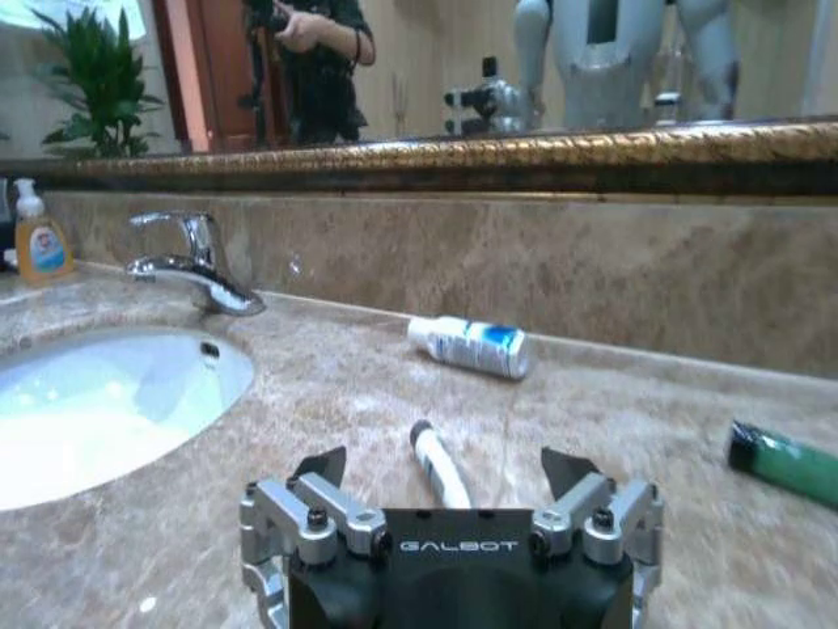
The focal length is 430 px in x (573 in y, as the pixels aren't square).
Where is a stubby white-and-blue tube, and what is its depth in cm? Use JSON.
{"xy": [470, 346], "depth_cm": 45.2}
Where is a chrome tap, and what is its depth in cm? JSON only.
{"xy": [193, 260], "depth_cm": 63.5}
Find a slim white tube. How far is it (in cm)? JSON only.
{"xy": [439, 465], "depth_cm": 30.9}
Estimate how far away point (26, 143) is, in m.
1.22
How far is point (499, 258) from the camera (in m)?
0.52
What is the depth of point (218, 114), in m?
2.48
